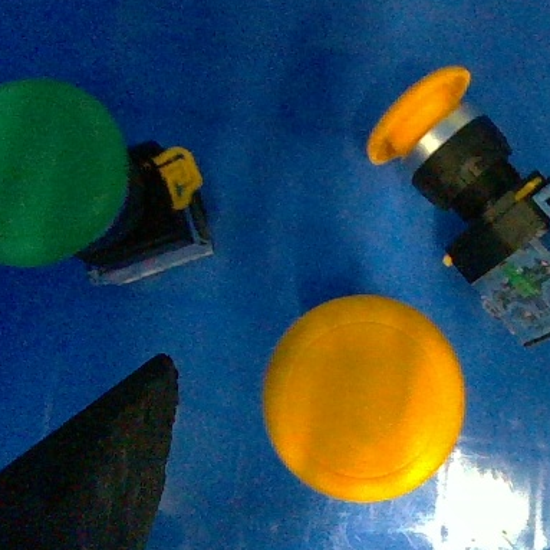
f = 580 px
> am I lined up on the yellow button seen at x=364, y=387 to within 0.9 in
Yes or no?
yes
